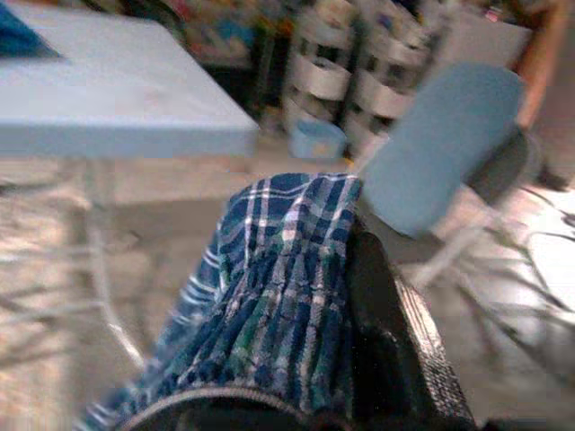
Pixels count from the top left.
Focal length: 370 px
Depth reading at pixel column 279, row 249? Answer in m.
Roughly 0.079 m.
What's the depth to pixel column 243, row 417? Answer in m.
It's roughly 0.060 m from the lens.
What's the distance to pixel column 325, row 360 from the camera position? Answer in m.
The depth is 0.061 m.
